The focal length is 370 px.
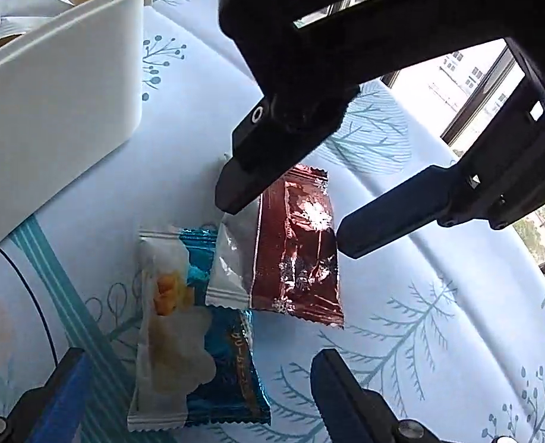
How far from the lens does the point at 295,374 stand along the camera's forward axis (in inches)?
5.46

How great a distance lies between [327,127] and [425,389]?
0.128 metres

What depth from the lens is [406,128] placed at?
0.718 ft

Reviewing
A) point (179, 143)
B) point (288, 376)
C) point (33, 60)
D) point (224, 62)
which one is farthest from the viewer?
point (224, 62)

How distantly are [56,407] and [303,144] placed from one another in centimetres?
9.5

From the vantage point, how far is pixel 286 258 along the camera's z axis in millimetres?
138

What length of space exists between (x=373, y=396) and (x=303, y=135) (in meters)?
0.071

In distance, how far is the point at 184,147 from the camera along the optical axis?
0.176 m

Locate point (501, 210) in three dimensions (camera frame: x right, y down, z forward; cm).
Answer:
(9.0, -0.7, 12.2)

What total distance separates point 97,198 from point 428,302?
0.165 meters

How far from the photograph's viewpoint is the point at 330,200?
17.0 centimetres

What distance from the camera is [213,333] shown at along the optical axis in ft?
0.390

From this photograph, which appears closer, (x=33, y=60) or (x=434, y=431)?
(x=33, y=60)

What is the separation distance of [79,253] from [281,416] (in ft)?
0.357

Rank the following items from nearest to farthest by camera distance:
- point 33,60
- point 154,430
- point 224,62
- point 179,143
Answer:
1. point 33,60
2. point 154,430
3. point 179,143
4. point 224,62

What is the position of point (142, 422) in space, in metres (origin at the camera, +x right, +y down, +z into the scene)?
(-0.042, 0.069, 0.106)

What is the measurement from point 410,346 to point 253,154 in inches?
4.52

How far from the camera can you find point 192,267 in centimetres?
13.2

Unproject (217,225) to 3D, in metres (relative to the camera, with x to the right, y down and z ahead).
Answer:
(-0.024, 0.002, 0.161)

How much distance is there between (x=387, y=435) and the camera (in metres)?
0.074

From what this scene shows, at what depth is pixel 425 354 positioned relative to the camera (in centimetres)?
15.5

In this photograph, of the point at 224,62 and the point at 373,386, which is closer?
the point at 373,386

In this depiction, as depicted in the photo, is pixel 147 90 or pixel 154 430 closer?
pixel 154 430
